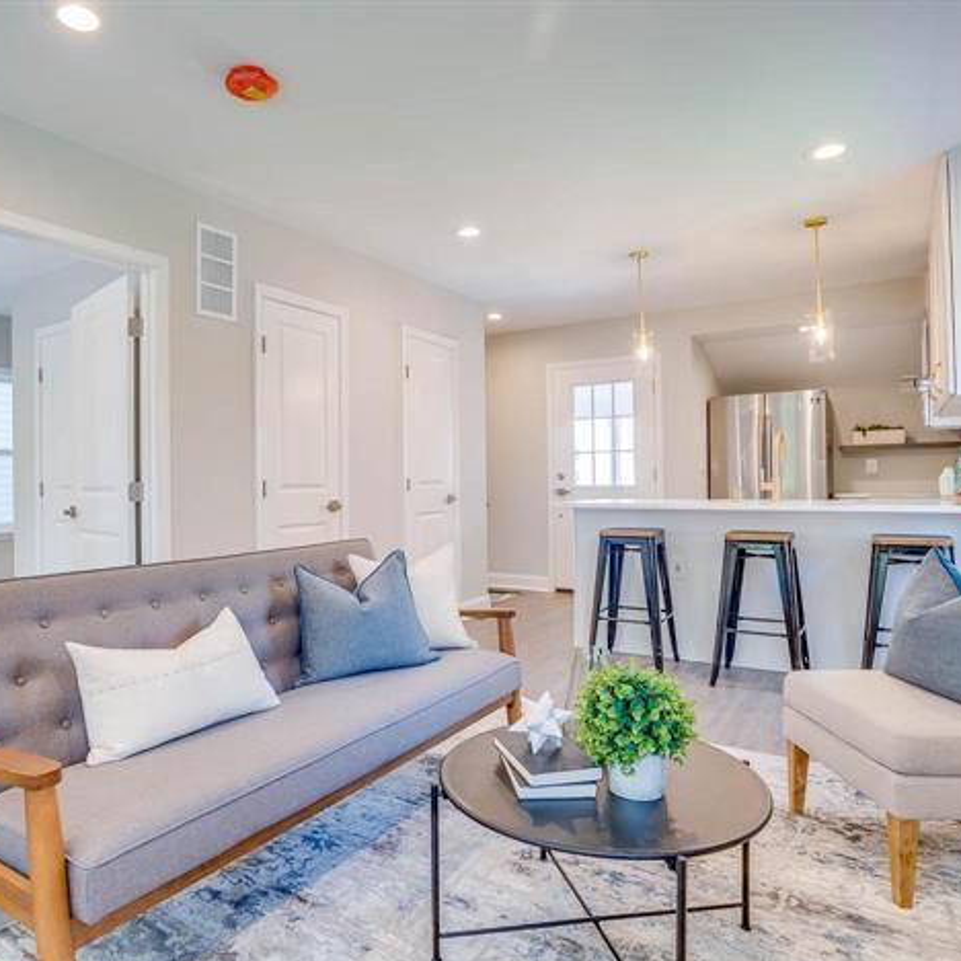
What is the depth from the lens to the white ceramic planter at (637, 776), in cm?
155.4
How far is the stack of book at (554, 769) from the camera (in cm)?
158.4
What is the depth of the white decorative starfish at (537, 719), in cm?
172.3
